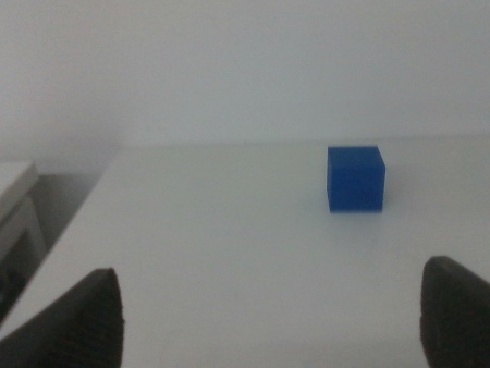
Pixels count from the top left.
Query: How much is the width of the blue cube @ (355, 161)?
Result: 5.4 centimetres
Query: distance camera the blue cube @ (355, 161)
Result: 47.2 centimetres
